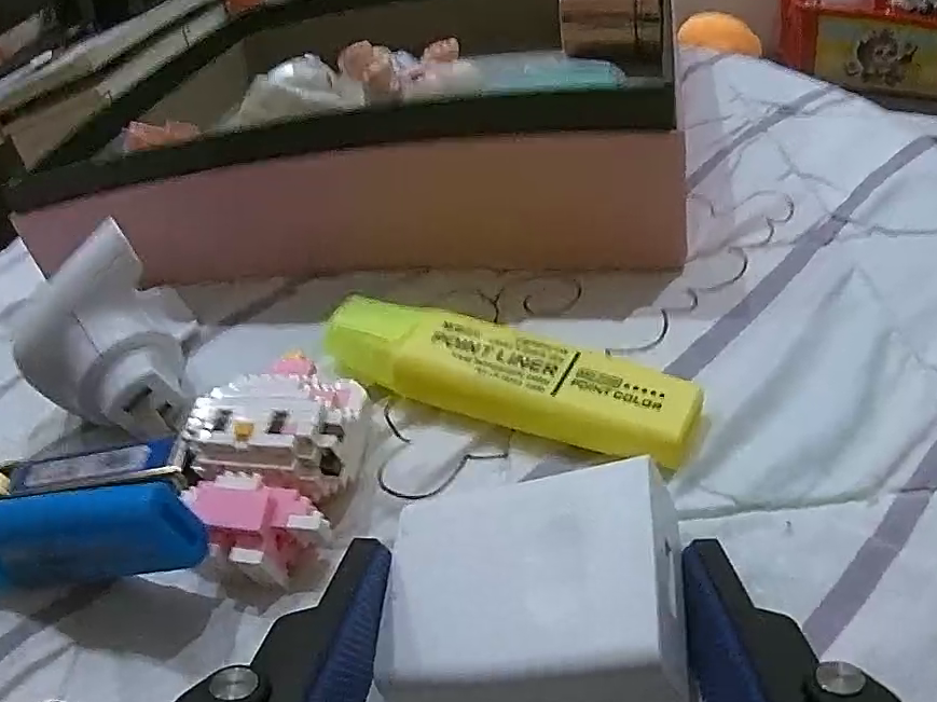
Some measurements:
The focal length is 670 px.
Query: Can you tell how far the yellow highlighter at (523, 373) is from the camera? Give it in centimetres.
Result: 15.4 cm.
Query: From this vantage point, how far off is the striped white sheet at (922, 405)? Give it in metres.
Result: 0.142 m.
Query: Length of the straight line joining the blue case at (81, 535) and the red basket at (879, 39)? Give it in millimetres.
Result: 1220 mm.
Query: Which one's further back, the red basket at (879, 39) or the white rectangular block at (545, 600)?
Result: The red basket.
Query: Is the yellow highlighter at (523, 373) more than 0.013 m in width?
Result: Yes.
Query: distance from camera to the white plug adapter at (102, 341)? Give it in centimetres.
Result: 16.1 cm.
